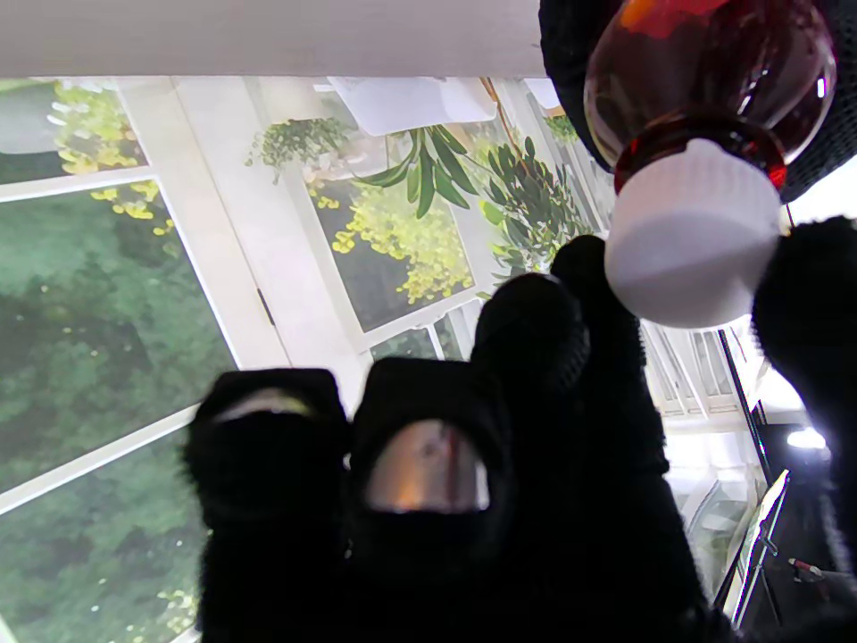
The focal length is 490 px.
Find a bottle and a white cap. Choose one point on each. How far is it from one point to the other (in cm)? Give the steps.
Bottle: pixel (711, 70), depth ~ 10.3 cm
White cap: pixel (692, 239), depth ~ 8.7 cm
Gap in the image plane ~ 4.0 cm
Depth gap = 10.3 - 8.7 = 1.6 cm
Distance = sqrt(gap in the image plane**2 + depth gap**2) = sqrt(4.0**2 + 1.6**2) = 4.3 cm
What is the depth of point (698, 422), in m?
1.161
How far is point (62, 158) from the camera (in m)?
0.381
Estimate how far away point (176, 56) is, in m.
0.412
